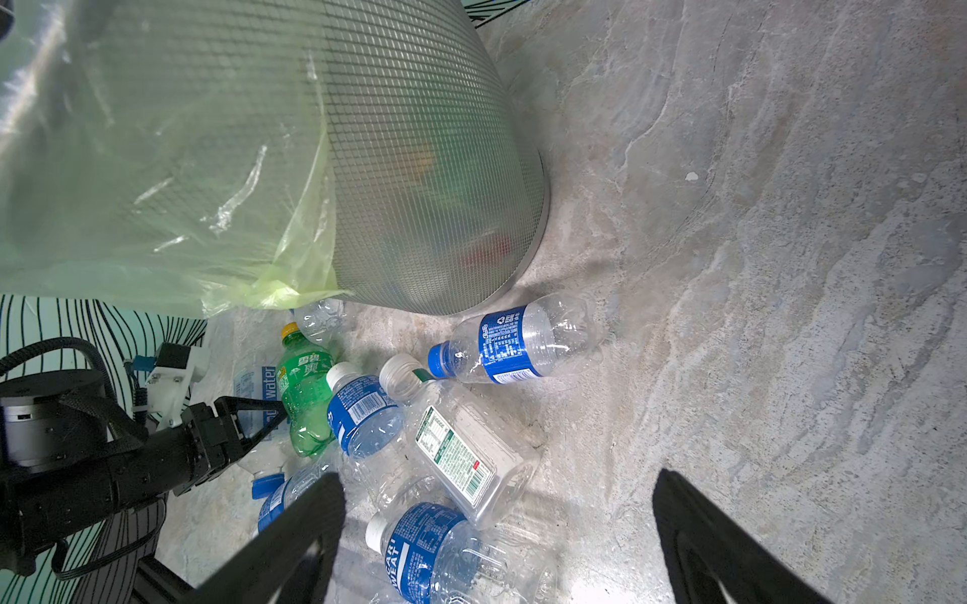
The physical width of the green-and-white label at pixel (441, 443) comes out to 29 mm.
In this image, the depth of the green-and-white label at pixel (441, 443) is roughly 266 mm.
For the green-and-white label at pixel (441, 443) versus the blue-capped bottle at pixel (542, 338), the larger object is the blue-capped bottle.
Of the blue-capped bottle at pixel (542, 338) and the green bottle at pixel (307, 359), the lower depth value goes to the blue-capped bottle.
